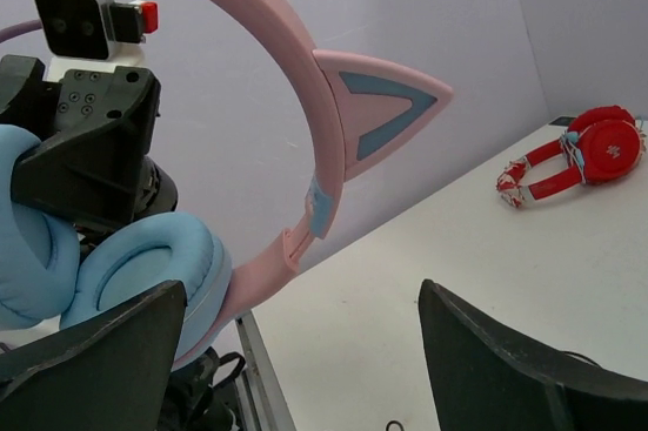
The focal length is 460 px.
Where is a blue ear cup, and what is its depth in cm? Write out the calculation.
Location: (12, 256)
Opposite edges: (11, 126), (11, 328)
Size in pixels = 328 - 126 = 202 px
True size ~ 8.9 cm
Depth = focal length * true size / size in pixels = 460 * 8.9 / 202 = 20.3 cm
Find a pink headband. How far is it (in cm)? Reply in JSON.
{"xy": [365, 106], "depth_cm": 16.5}
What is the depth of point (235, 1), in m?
0.136
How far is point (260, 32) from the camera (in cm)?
14.1
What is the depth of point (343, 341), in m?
0.607
